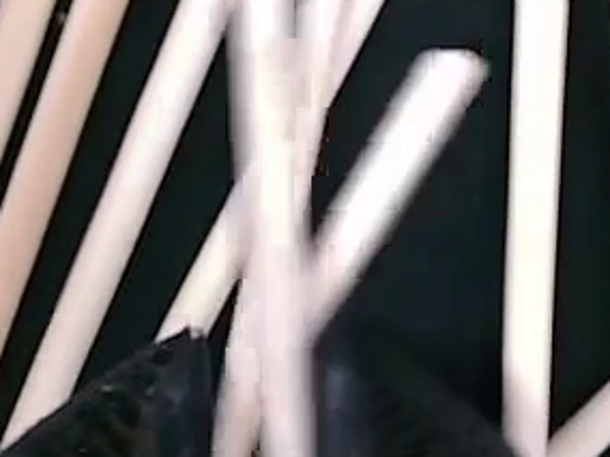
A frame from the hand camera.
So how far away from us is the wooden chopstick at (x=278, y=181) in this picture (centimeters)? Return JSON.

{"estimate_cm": 11.8}

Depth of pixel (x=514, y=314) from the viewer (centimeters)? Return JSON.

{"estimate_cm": 12.3}

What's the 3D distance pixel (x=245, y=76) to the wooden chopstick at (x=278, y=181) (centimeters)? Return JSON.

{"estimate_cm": 1.3}

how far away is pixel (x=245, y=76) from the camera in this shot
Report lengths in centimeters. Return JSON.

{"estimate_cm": 11.6}

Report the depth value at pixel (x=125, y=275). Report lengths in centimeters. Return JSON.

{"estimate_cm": 12.2}

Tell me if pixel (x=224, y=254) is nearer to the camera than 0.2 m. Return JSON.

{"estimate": true}

